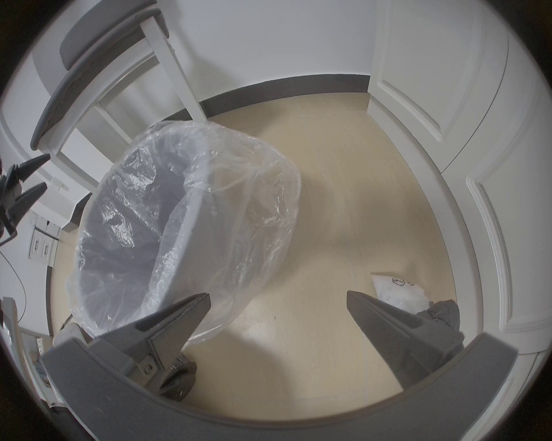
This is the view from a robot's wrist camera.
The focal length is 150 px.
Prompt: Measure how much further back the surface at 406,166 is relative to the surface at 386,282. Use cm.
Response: about 11.6 centimeters

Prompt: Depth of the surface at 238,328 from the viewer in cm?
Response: about 25.5 centimeters

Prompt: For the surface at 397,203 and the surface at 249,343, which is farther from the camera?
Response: the surface at 397,203

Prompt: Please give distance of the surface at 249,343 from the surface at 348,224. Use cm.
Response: about 31.9 centimeters

